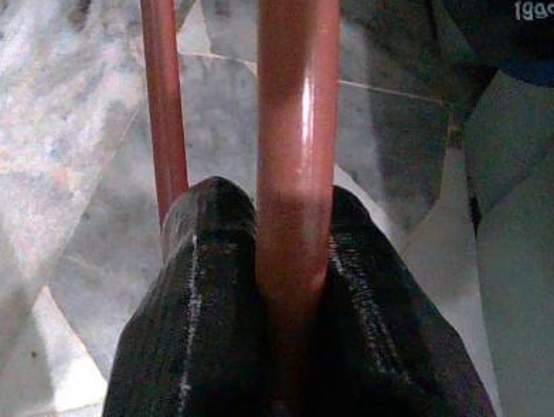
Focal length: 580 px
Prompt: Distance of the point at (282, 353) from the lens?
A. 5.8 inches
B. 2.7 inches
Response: B

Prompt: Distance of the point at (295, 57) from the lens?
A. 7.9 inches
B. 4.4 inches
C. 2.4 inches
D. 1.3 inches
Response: C

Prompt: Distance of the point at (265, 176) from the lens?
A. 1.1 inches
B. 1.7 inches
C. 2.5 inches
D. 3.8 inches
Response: C

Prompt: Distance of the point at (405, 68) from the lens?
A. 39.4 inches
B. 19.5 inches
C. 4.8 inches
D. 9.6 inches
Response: A

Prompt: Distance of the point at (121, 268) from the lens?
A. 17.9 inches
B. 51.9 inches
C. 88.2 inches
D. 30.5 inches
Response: D

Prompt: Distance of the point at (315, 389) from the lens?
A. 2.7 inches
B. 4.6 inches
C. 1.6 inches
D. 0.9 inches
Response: A

